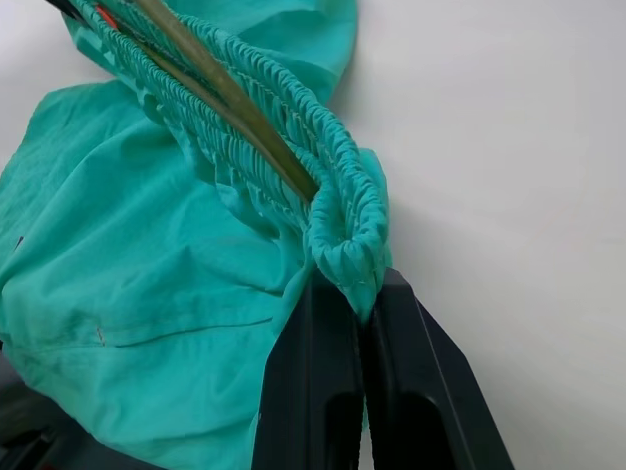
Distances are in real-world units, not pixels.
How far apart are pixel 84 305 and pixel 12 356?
0.062 m

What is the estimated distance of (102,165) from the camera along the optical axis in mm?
210

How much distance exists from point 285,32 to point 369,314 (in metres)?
0.204

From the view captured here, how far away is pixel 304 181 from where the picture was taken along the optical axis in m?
0.095

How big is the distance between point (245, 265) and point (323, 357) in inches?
4.03

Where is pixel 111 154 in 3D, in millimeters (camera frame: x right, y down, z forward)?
(-109, -44, 211)

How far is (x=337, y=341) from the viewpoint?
62 mm

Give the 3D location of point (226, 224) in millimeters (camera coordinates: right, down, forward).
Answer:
(-39, -5, 176)

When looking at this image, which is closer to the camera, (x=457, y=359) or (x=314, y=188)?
(x=457, y=359)

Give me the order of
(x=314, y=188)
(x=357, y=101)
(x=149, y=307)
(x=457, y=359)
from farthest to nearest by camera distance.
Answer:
1. (x=357, y=101)
2. (x=149, y=307)
3. (x=314, y=188)
4. (x=457, y=359)

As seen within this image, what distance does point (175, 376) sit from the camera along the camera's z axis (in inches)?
6.12

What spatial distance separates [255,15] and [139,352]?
0.636 feet

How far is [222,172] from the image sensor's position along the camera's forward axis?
0.149 meters

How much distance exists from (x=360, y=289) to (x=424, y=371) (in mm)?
17

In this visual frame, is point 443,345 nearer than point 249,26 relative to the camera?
Yes

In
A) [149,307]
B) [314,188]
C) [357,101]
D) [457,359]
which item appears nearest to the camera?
[457,359]

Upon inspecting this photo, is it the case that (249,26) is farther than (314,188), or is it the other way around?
(249,26)

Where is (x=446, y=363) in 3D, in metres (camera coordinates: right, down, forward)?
(0.021, 0.021, 0.063)

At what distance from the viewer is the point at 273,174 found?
105 mm

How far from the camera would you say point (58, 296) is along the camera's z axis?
0.606ft

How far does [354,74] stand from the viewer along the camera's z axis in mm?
237

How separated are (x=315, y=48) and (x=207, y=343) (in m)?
0.169

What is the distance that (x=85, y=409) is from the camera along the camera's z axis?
0.544ft
